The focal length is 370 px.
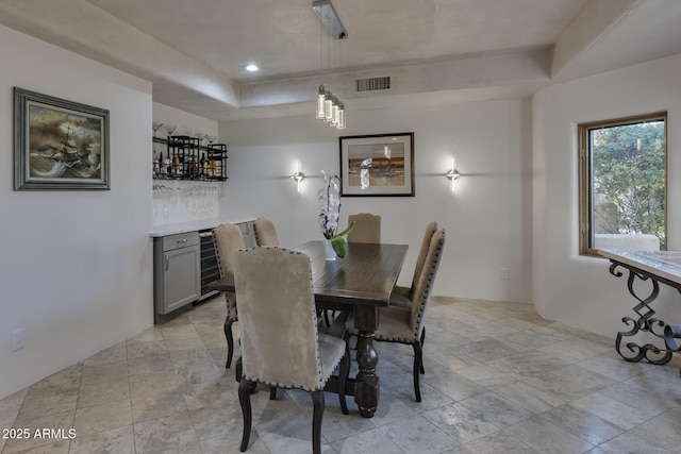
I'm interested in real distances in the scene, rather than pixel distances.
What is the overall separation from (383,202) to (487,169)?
4.32 feet

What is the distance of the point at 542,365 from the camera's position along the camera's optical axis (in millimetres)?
2775

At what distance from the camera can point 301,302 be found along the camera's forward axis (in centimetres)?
165

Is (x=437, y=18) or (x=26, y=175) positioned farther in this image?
(x=437, y=18)

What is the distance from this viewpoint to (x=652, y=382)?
8.27 ft

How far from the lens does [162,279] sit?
3.60m

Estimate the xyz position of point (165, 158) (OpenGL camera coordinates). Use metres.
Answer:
(-2.05, 0.80, -4.30)

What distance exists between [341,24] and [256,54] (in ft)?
3.56

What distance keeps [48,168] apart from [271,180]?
289 centimetres

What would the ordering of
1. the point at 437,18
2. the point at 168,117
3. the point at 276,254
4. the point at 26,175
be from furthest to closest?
1. the point at 168,117
2. the point at 437,18
3. the point at 26,175
4. the point at 276,254

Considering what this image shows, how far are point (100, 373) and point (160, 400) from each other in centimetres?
72

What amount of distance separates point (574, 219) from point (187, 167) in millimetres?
4414

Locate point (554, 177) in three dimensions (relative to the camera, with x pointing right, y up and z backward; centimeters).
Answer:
(216, 50, -371)

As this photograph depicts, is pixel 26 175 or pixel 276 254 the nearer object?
pixel 276 254

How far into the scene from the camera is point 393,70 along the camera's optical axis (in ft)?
13.3

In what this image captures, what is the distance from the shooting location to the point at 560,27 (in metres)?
3.08

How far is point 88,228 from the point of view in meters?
2.96

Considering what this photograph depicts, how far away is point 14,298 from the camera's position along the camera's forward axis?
2.45 meters

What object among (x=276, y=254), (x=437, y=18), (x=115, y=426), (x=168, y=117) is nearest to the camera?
(x=276, y=254)

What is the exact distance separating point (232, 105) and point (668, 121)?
4.31 metres

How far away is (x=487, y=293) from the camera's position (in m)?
4.50

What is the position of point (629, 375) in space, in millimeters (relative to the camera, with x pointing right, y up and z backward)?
(2044, -1054, -2604)

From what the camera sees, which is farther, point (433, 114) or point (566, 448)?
point (433, 114)
